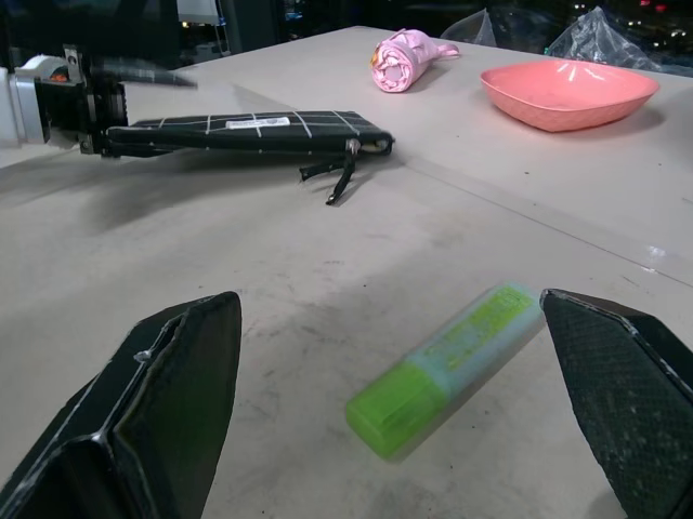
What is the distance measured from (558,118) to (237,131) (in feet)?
0.93

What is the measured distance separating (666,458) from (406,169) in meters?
0.30

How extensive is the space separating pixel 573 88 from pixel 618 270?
292mm

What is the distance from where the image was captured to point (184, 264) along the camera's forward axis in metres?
0.26

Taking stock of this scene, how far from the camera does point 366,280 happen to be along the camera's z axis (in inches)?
9.51

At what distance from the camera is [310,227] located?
288mm

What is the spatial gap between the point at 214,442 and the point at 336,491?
3.56 inches

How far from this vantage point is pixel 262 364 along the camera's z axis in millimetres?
198

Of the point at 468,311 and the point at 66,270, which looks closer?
the point at 468,311

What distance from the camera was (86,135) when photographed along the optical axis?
1.038ft

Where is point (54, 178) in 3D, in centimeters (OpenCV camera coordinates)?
(-25.6, -7.2, 37.8)

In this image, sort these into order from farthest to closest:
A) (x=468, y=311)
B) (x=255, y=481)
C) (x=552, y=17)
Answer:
(x=552, y=17) → (x=468, y=311) → (x=255, y=481)

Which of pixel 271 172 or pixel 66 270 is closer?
pixel 66 270

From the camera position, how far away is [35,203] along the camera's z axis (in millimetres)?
345

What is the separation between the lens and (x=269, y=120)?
0.36 m

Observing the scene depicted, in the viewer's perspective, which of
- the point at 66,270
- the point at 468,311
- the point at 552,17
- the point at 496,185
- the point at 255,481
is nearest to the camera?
the point at 255,481

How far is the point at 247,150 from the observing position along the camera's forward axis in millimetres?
341

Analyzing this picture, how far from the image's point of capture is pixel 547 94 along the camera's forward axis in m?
0.44

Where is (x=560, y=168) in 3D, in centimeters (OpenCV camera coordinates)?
(17.6, -7.3, 34.0)

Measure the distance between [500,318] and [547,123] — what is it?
0.891ft

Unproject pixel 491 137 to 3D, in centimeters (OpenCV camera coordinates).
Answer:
(13.9, -11.3, 39.4)

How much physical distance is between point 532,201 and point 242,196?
8.41 inches

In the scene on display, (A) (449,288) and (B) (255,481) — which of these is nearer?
(B) (255,481)
